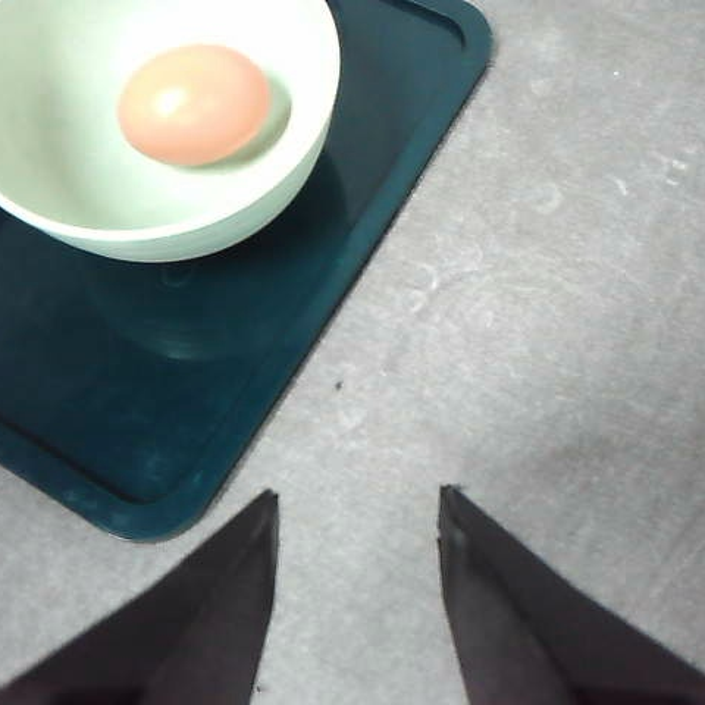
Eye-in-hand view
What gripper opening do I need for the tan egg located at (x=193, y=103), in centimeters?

Something like 5.8cm.

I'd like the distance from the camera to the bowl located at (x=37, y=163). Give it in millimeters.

Somewhere near 253mm.

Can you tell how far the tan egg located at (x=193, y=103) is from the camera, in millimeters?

I'd estimate 246mm.

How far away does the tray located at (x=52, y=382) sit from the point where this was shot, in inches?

Depth: 9.9in.

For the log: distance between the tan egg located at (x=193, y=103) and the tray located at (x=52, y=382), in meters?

roughly 0.117m

